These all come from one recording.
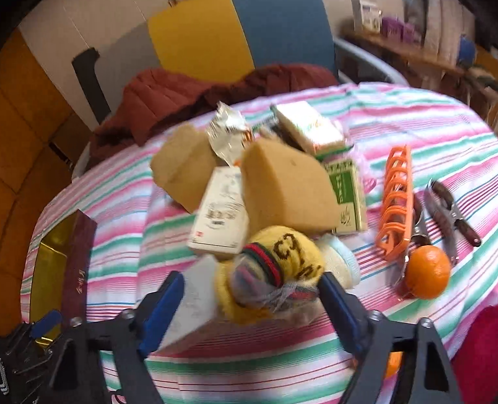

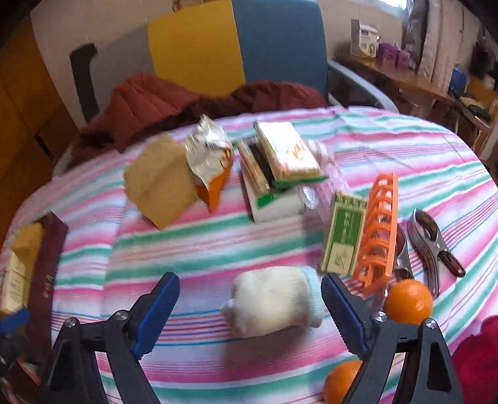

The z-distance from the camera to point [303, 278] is 12.9 centimetres.
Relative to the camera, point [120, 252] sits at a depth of 21.4 centimetres.
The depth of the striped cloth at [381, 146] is 28.2 centimetres.
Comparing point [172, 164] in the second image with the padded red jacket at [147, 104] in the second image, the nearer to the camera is point [172, 164] in the second image.
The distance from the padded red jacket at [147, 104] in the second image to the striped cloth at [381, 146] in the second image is 47.4 centimetres.
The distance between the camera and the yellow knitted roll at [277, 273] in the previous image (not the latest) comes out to 9.2 centimetres.
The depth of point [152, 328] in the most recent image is 6.5 centimetres.
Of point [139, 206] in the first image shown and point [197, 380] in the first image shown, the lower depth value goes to point [197, 380] in the first image shown.
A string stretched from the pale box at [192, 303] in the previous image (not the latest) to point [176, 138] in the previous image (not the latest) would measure 18.1 centimetres.
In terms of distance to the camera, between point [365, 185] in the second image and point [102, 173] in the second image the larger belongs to point [102, 173] in the second image.
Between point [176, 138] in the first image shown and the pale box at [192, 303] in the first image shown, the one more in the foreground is the pale box at [192, 303] in the first image shown.
